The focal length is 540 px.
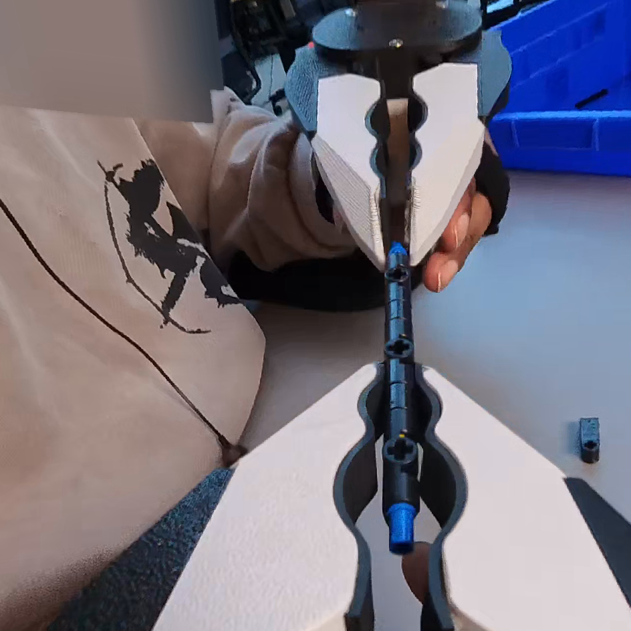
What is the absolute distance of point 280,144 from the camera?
0.365m

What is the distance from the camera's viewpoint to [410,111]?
22.6 cm

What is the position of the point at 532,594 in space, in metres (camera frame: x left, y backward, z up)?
(-0.029, -0.063, -0.038)

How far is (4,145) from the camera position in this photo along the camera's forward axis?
0.938ft

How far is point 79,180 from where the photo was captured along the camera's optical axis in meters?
0.315

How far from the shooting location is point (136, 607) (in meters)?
0.070

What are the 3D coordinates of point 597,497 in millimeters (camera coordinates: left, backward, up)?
(-47, -79, -31)

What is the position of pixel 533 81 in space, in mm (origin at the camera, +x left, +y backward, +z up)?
(-224, -561, 223)

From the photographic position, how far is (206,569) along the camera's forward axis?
74mm

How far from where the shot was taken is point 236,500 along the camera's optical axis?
87mm

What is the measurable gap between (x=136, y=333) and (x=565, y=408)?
0.217 metres

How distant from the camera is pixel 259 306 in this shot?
0.436 meters

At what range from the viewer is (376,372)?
4.90 inches
